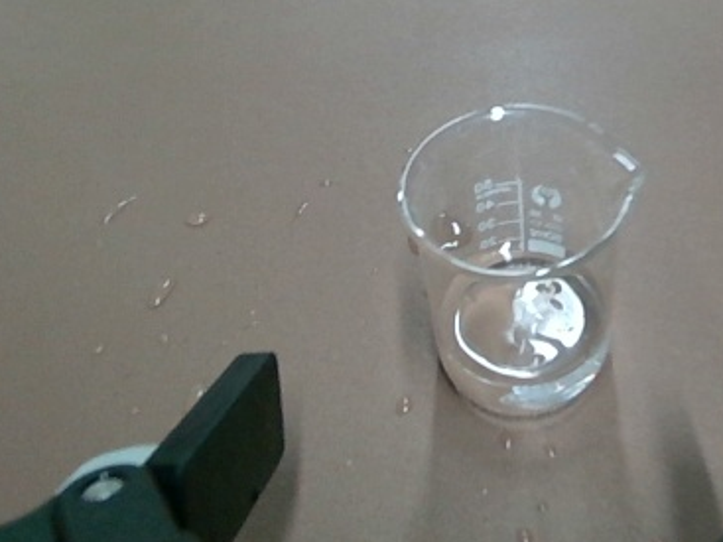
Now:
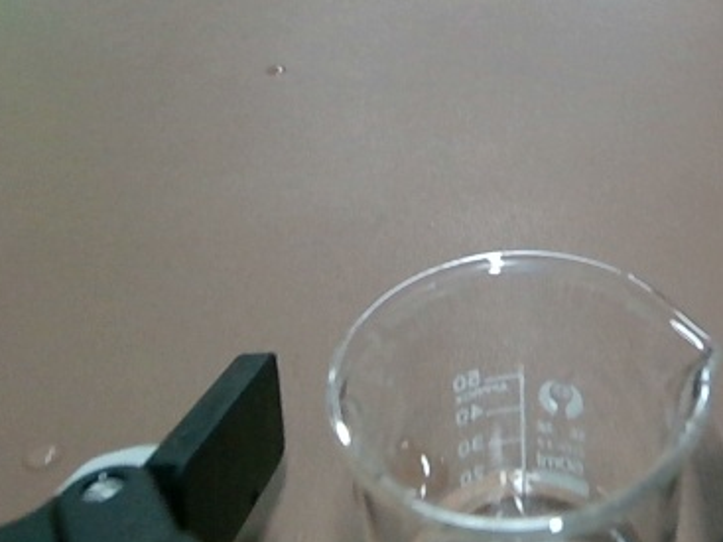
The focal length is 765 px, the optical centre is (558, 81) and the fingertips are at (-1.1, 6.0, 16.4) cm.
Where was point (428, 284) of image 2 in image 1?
[454, 129]
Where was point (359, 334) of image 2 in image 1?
[413, 164]
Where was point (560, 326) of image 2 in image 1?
[544, 153]
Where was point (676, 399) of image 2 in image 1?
[615, 199]
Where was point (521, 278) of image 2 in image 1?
[517, 123]
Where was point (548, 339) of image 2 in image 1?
[536, 161]
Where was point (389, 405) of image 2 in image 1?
[434, 201]
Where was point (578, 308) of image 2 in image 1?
[555, 142]
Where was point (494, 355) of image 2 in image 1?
[500, 169]
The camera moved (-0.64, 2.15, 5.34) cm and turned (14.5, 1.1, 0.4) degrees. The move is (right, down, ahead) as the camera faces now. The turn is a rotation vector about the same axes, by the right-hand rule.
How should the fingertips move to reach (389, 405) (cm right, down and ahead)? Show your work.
Match in image 1: (434, 201)
Lens distortion: small, but the parallax is too slight for a reliable depth
Depth ≈ 16.3 cm
Right of the camera = (x − centre x) × depth / focal length = (389 − 558) × 16.3 / 765 = -3.6 cm
Down from the camera = (y − centre y) × depth / focal length = (405 − 81) × 16.3 / 765 = 6.9 cm
Offset = (right, down, depth) − fingertips = (-3.6, 6.9, 16.3) − (-1.1, 6.0, 16.4) = (-2.5, 0.9, -0.1) cm
Between the fingers? maybe
